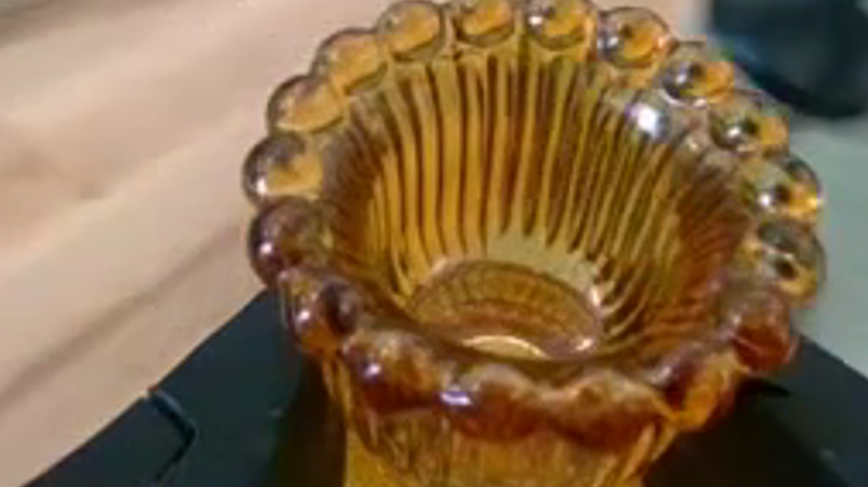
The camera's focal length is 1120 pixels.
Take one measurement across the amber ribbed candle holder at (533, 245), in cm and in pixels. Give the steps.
True size ≈ 3.3 cm
Edge pixels: (314, 357), (794, 346)
Size in pixels = √((794 - 314)² + (357 - 346)²) = 480 px
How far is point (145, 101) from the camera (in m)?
0.425
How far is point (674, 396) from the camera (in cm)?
7.1
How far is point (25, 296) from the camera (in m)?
0.357
